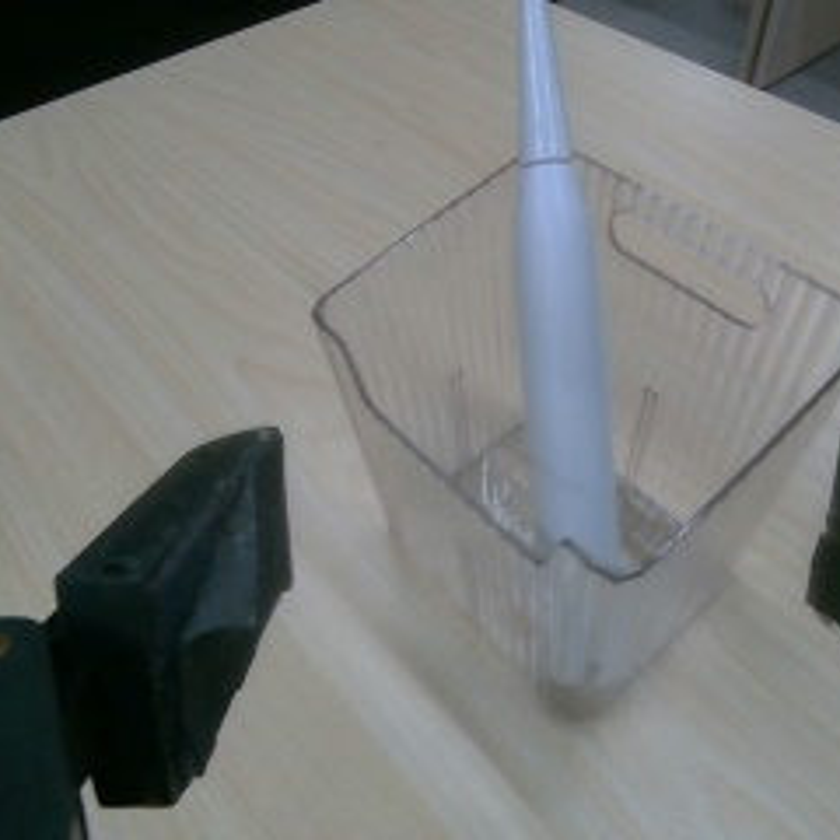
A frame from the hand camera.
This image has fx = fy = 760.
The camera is 23.9 cm above the work surface.
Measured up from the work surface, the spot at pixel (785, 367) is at 9.2 cm.
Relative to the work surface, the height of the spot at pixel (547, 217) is 11.2 cm.
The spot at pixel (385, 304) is 9.4 cm above the work surface.
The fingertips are 14.8 cm off the work surface.
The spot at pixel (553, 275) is 10.2 cm above the work surface.
